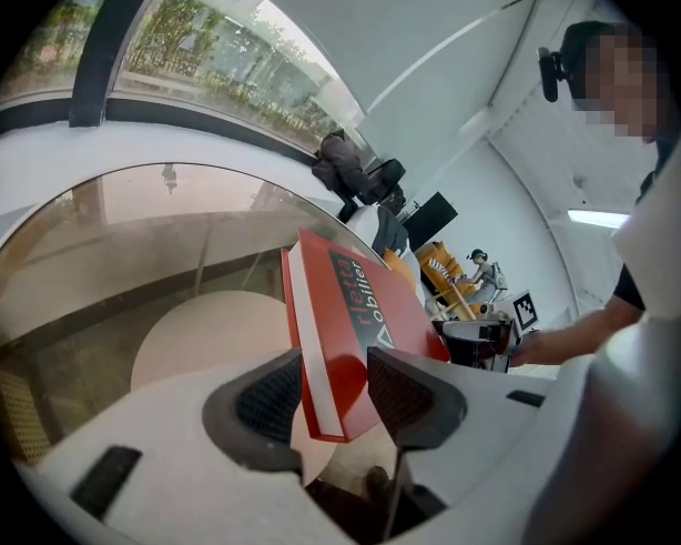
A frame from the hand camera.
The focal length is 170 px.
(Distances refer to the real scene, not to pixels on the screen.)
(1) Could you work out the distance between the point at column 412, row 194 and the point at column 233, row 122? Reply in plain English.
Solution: They're about 2286 millimetres apart.
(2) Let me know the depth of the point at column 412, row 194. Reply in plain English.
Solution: About 2109 millimetres.
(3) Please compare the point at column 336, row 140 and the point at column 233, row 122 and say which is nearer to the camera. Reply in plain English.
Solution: The point at column 233, row 122 is the nearer one.
